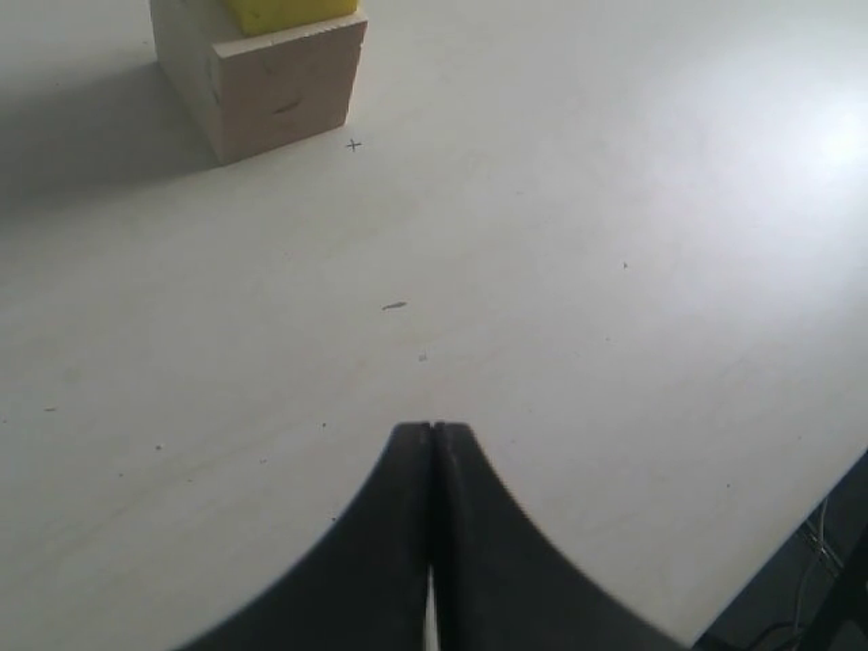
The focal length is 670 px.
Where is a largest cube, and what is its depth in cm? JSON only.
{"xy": [285, 88], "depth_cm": 33.7}
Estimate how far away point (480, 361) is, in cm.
35.1
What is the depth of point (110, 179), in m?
0.345
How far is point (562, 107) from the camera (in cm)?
45.1
